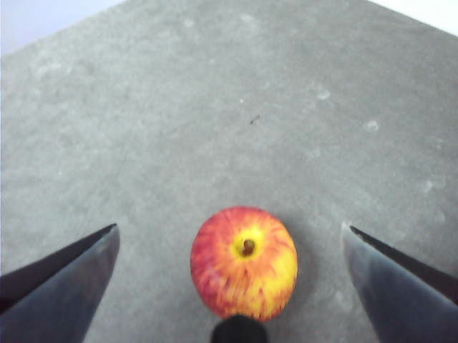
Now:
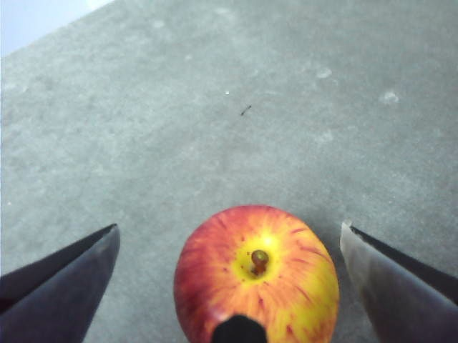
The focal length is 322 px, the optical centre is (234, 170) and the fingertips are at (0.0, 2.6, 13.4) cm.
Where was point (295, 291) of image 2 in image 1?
[268, 267]
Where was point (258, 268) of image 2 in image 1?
[247, 250]
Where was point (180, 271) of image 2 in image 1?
[196, 246]
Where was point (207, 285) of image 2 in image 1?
[214, 257]
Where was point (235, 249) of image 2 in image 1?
[234, 236]
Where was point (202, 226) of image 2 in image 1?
[213, 217]
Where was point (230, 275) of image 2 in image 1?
[228, 253]
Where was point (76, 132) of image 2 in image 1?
[114, 118]
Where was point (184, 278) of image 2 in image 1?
[198, 251]
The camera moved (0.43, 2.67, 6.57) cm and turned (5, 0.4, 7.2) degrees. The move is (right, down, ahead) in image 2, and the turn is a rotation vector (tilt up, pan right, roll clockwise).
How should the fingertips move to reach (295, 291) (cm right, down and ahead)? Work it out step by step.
Match in image 1: (268, 267)
Lens distortion: small
Without the rotation = (268, 267) rotated by (-5, -0.4, -7.2) degrees = (281, 293)
Parallax in x = 281 - 295 = -14 px
Pixels from centre = 281 - 234 = 47 px
Depth = (focal length · move right - pixels from centre · move ahead) / parallax = (322 · 0.43 - 47 · 6.57) / (-14) = (138.46 - 308.79) / (-14) = -170.33 / (-14) = 12.2 cm
Right of the camera = (x - centre x) · depth / focal length = (295 - 234) · 12.2 / 322 = 2.3 cm
Down from the camera = (y - centre y) · depth / focal length = (291 - 170) · 12.2 / 322 = 4.6 cm
Offset = (right, down, depth) - fingertips = (2.3, 4.6, 12.2) - (0.0, 2.6, 13.4) = (2.3, 2.0, -1.2) cm
Is that point where the fingertips would close? maybe
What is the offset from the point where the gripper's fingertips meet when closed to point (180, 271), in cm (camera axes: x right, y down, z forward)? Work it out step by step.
Match in image 1: (196, 246)
Lens distortion: small
Without the rotation = (196, 246) rotated by (-5, -0.4, -7.2) degrees = (205, 281)
Parallax in x = 205 - 180 = 25 px
Pixels from centre = 205 - 234 = -29 px
Depth = (focal length · move right - pixels from centre · move ahead) / parallax = (322 · 0.43 - (-29) · 6.57) / 25 = (138.46 - (-190.53)) / 25 = 328.99 / 25 = 13.2 cm
Right of the camera = (x - centre x) · depth / focal length = (180 - 234) · 13.2 / 322 = -2.2 cm
Down from the camera = (y - centre y) · depth / focal length = (271 - 170) · 13.2 / 322 = 4.1 cm
Offset = (right, down, depth) - fingertips = (-2.2, 4.1, 13.2) - (0.0, 2.6, 13.4) = (-2.2, 1.5, -0.2) cm
Is that point where the fingertips would close? maybe
